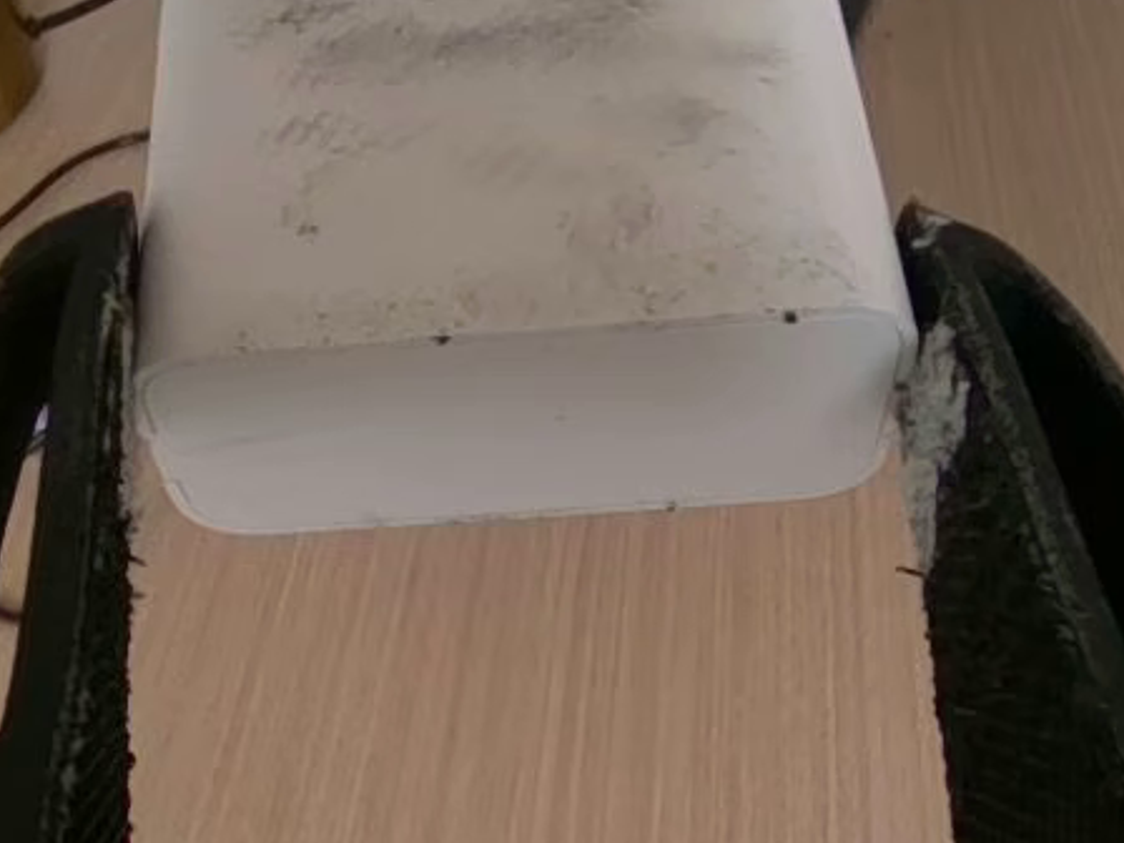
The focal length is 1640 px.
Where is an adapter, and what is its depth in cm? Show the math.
Position in the image: (515, 229)
Opposite edges: (147, 232), (881, 183)
Size in pixels = √((881 − 147)² + (232 − 183)²) = 736 px
Actual size ≈ 5.6 cm
Distance = focal length × actual size ÷ size in pixels = 1640 × 5.6 ÷ 736 = 12.5 cm
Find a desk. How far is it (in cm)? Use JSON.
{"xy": [528, 806], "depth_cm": 39.1}
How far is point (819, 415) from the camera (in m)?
0.125
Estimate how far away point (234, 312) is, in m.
0.123
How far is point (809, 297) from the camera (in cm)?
11.7
